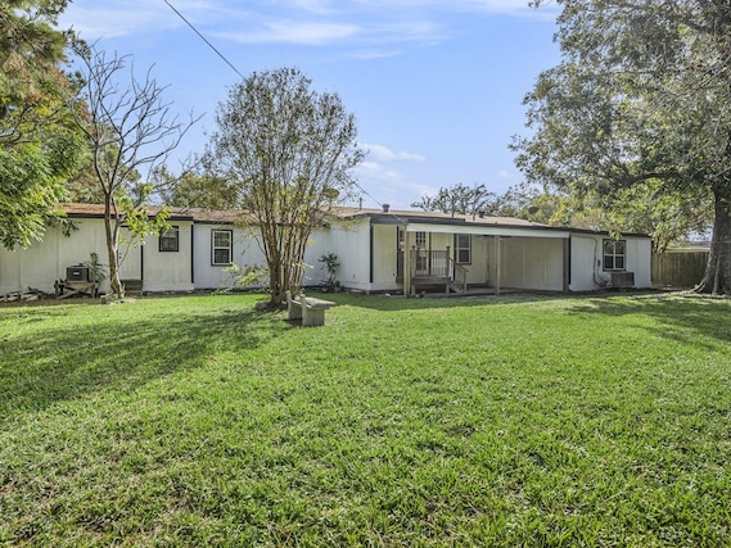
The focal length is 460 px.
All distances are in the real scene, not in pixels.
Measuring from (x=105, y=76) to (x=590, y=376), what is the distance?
43.7 ft

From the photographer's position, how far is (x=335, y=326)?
25.6 ft

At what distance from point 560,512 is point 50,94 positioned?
302 inches

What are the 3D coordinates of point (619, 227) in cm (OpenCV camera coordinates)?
(1039, -189, 1893)

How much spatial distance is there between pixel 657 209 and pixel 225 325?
15845 millimetres

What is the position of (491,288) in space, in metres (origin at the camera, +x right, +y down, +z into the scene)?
(4.77, 0.54, 17.50)

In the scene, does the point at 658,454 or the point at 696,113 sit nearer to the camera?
the point at 658,454

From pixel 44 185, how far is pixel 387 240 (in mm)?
9284

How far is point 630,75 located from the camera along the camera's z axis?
32.8 feet

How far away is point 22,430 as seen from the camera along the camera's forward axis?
327 cm

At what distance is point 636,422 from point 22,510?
4031 millimetres

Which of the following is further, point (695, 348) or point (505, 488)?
point (695, 348)

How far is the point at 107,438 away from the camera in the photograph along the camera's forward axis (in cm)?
316

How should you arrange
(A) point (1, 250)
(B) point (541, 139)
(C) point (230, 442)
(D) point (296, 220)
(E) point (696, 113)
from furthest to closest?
(B) point (541, 139), (A) point (1, 250), (D) point (296, 220), (E) point (696, 113), (C) point (230, 442)

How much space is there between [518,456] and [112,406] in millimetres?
3198

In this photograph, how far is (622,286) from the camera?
17.5 metres

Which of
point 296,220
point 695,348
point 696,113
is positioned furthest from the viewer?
point 296,220

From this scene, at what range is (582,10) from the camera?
9.82m

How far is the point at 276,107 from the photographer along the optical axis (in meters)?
9.13

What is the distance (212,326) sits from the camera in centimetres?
774

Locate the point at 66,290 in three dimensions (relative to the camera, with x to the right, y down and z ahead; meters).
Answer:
(-8.33, 0.46, 12.55)

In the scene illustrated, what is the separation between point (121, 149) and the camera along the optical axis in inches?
489
